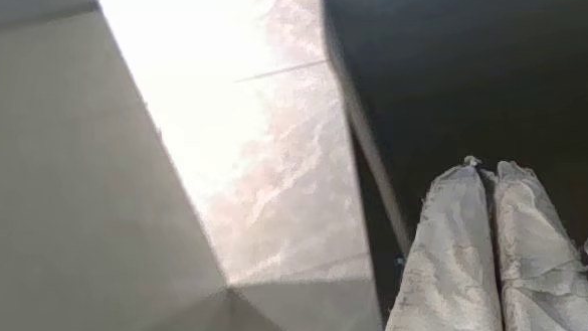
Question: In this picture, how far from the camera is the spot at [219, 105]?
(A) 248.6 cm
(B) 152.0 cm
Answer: B

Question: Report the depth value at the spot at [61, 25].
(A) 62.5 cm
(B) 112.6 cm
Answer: A

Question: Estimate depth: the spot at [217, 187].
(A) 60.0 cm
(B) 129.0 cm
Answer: B

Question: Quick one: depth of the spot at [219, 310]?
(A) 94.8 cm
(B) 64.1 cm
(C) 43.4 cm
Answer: A

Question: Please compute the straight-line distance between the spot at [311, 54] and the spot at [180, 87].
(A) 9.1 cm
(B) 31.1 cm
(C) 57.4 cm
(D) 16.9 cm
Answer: B

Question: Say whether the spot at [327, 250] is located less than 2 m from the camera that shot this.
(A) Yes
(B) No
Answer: A

